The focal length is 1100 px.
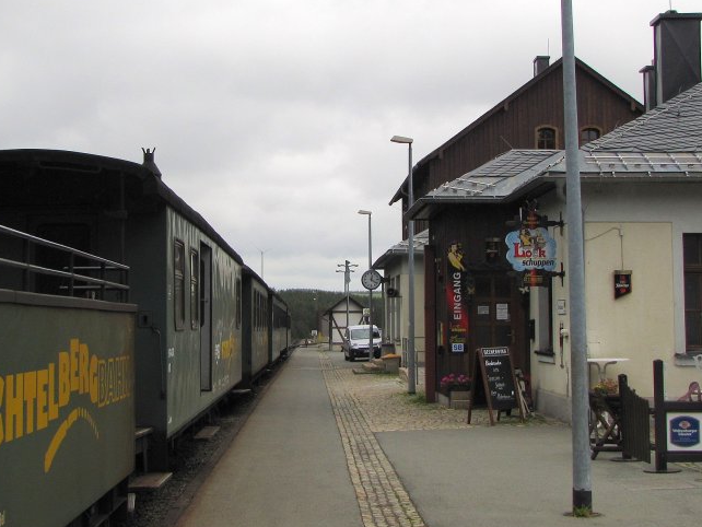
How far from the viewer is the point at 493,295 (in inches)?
824

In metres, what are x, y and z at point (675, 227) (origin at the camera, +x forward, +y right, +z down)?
(16.74, 4.90, -0.54)

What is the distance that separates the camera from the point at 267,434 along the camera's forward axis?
57.9 feet

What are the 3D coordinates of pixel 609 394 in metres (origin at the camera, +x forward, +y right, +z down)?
(13.99, 3.24, 1.63)

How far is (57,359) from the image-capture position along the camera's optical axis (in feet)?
19.0

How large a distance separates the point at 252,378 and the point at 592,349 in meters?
11.2

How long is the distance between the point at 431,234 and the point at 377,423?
5.18m

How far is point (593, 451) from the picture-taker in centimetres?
1352

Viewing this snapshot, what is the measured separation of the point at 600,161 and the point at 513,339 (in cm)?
511

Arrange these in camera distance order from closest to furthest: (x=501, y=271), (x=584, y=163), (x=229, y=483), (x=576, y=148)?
(x=576, y=148)
(x=229, y=483)
(x=584, y=163)
(x=501, y=271)

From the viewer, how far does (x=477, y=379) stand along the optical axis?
1913cm

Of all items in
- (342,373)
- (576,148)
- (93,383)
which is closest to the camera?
(93,383)

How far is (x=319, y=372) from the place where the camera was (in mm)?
42331

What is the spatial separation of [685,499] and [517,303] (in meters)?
10.5

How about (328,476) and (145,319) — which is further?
(328,476)

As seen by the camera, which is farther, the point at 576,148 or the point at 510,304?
the point at 510,304

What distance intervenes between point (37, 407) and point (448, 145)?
4036cm

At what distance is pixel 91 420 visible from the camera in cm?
674

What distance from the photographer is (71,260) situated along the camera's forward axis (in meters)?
6.70

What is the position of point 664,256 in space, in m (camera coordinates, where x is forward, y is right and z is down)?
(16.73, 4.73, -0.11)

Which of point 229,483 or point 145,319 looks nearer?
point 145,319

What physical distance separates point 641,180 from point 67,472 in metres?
12.1

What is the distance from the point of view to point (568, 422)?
17.3 m
